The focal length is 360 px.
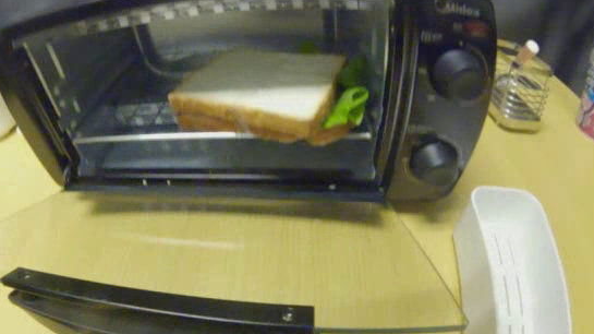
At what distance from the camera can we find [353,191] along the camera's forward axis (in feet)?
0.865

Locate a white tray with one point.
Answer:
(511,282)

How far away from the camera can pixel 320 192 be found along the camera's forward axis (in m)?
0.264

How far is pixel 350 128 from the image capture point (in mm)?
239

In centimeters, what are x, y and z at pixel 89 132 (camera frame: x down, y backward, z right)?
(-4.0, -27.6, -17.9)

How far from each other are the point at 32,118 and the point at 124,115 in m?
0.116

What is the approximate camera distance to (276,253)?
0.817 ft

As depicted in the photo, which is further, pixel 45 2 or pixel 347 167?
pixel 45 2

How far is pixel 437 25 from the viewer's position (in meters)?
0.172

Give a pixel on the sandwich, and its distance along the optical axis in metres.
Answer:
[264,94], 0.227 metres

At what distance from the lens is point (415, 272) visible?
0.787 feet

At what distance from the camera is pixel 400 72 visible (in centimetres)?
20.0

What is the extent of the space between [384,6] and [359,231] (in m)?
0.178

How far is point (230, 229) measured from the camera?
263 millimetres

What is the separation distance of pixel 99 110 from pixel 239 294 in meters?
0.227

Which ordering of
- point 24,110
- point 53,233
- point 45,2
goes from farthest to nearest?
1. point 45,2
2. point 53,233
3. point 24,110

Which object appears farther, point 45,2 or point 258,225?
point 45,2

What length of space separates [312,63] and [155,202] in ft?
0.590

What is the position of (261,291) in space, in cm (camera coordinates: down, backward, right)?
(9.5, -22.6, -2.1)
